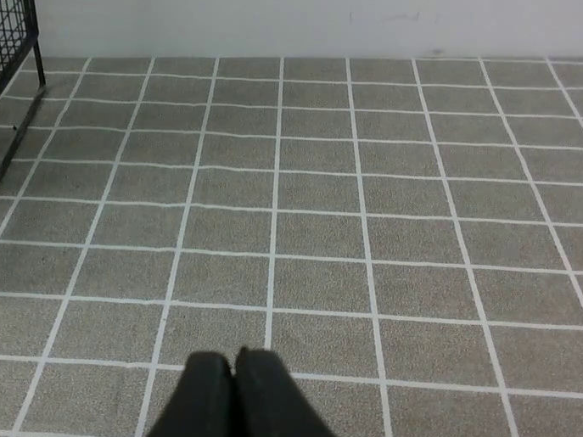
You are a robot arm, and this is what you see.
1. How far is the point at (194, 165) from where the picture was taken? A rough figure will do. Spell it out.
four hundred sixty-three millimetres
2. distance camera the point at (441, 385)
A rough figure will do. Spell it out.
three hundred thirty-five millimetres
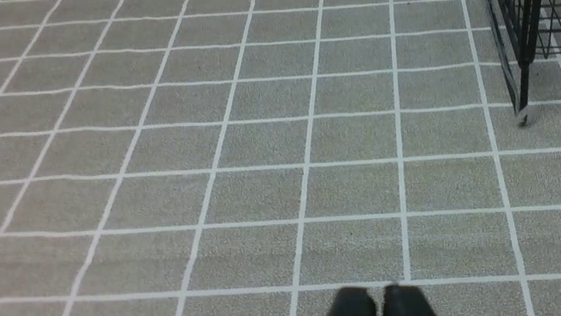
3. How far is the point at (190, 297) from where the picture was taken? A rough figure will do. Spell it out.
three hundred thirty-four millimetres
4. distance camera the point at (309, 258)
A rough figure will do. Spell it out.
three hundred thirty-nine millimetres
